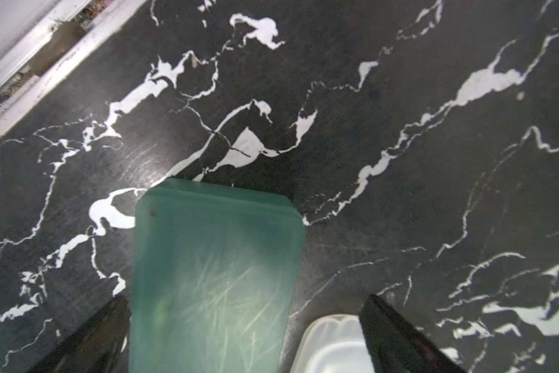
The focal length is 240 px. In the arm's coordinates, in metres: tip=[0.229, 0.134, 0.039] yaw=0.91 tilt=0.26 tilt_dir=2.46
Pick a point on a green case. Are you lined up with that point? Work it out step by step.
Green case: at (220, 239)
Where the gripper would land: (247, 298)
Gap right in the image ≈ -0.011 m
Gap up in the image ≈ 0.026 m
Image right, in the arm's axes = (cos(yaw), sin(yaw)) = (cos(0.91), sin(0.91)) = (0.614, 0.790)
Image up, in the arm's axes = (-sin(yaw), cos(yaw)) = (-0.790, 0.614)
Move = gap right · image right + gap up · image up = -0.011 · (0.614, 0.790) + 0.026 · (-0.790, 0.614) = (-0.027, 0.007) m
Target = tip + move = (0.229, 0.134) + (-0.027, 0.007) = (0.202, 0.141) m
Length of the move = √((-0.027)² + 0.007²) = 0.028 m
Lined up (within 0.02 m)? 0.028 ≥ 0.02, so no
